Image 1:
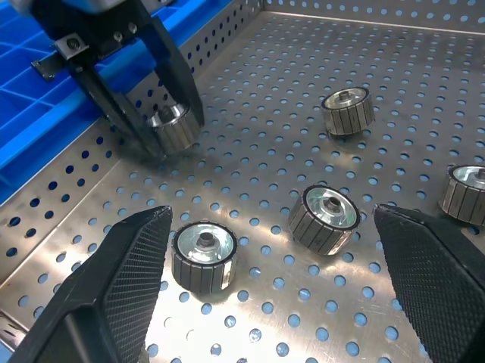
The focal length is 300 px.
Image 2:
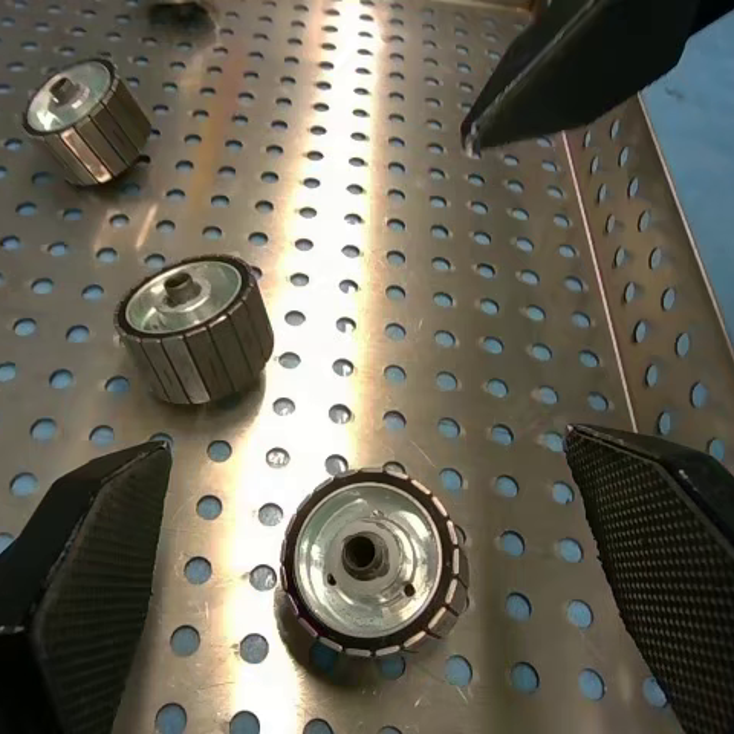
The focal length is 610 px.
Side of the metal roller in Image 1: right.
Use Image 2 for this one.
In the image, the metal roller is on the left.
